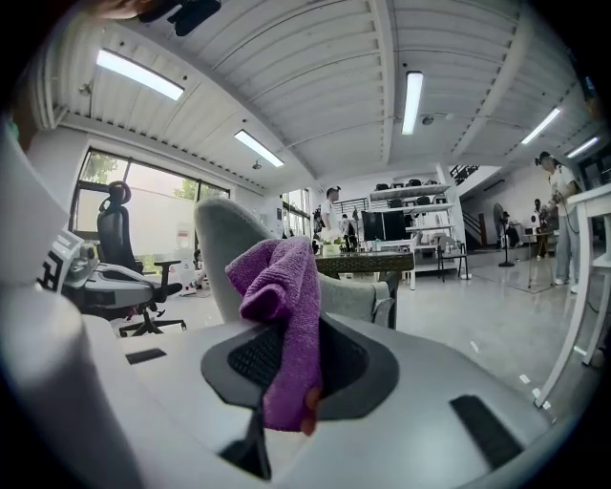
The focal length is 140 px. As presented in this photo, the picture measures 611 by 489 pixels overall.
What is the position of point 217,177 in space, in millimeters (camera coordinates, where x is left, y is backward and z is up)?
(2316, -3248, 1691)

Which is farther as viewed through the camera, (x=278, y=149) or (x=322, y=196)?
(x=322, y=196)

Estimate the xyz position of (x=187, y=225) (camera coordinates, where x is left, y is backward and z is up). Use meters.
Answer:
(2.254, -2.298, 0.305)

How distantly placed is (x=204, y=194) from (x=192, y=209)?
1.738 feet

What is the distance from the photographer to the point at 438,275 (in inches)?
93.49

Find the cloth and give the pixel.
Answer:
(283, 287)

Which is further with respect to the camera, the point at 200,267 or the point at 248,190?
the point at 248,190

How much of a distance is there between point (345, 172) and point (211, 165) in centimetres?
349.8

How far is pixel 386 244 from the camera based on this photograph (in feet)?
7.00

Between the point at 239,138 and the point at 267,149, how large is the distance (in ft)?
1.89

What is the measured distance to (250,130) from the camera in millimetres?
2192

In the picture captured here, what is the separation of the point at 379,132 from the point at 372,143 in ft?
1.25

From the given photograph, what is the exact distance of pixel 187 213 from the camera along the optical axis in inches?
113.19

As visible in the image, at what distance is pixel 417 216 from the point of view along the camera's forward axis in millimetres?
3095

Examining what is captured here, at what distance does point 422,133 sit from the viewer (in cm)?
210.0

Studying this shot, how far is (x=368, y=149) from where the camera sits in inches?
114.31

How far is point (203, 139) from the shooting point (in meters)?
2.15
